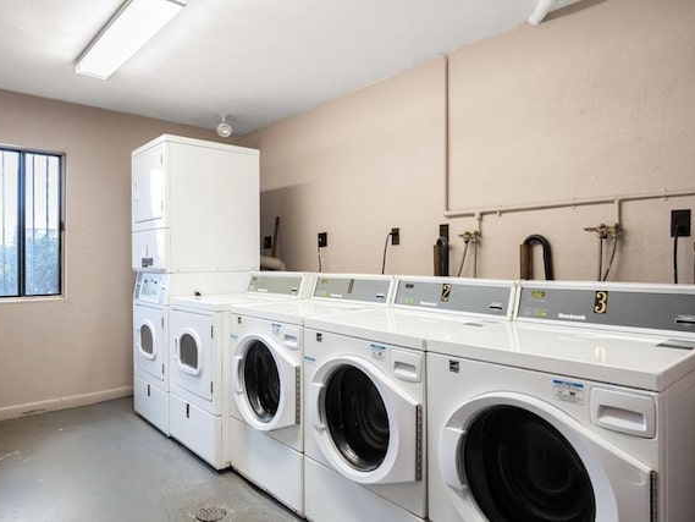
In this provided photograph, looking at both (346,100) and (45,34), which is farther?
(346,100)

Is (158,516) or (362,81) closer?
(158,516)

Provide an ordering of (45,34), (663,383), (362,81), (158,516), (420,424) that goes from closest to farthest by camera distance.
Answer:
(663,383), (420,424), (158,516), (45,34), (362,81)

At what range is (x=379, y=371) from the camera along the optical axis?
1664 mm

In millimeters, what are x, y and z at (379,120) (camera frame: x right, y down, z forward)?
(230, -1010, 3211)

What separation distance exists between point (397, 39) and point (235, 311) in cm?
183

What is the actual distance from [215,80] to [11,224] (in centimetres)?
200

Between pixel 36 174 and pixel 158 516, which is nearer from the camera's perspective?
pixel 158 516

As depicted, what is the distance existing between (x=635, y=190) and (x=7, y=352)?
428 cm

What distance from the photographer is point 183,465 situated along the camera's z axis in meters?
2.69

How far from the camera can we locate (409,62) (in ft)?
9.58

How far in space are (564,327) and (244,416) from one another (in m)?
1.61

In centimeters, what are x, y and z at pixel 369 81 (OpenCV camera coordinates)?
(16, -130, 323)

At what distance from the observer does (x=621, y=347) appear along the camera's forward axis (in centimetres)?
135

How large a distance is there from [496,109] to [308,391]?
1.85m

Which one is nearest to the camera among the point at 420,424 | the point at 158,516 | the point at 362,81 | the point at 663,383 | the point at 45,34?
the point at 663,383

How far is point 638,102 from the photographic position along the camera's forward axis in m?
2.01

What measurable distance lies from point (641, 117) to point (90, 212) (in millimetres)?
3945

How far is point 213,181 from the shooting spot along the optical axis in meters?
3.31

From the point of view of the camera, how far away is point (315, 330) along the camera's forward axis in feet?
6.48

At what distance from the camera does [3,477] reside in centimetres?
255

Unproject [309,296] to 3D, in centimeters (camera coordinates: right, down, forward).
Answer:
(-25, 23, 295)

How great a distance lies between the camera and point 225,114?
13.1 feet
